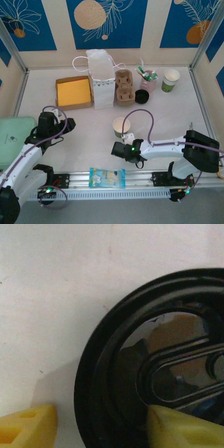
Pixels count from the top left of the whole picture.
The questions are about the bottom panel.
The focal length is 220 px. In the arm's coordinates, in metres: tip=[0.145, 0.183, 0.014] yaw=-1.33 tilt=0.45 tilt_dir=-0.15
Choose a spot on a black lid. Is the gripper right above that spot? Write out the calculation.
Black lid: at (110, 371)
Where the gripper would land: (102, 415)
Error right in the image ≈ 0.003 m
Error up in the image ≈ 0.020 m
Image right, in the arm's axes = (cos(yaw), sin(yaw)) = (cos(-1.33), sin(-1.33)) = (0.238, -0.971)
Image up, in the arm's axes = (-sin(yaw), cos(yaw)) = (0.971, 0.238)
Move = error right · image right + error up · image up = 0.003 · (0.238, -0.971) + 0.020 · (0.971, 0.238) = (0.020, 0.002) m
New position = tip + move = (0.145, 0.183) + (0.020, 0.002) = (0.165, 0.185) m
Distance to move = √(0.020² + 0.002²) = 0.02010 m
Lined up (within 0.02 m)? 0.02010 ≥ 0.02, so no
